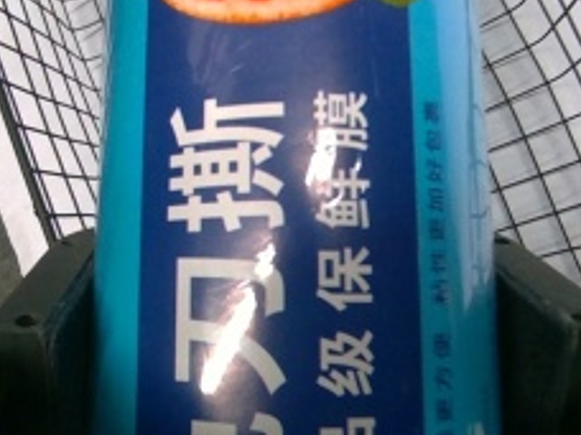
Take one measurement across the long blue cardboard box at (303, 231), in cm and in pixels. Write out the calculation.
Physical size ≈ 5.1 cm
Endpoints: (98, 231), (493, 231)
Size in the image = 493 - 98 = 395 px
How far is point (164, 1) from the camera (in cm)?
6.9
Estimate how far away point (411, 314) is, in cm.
6.3
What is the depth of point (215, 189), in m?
0.065
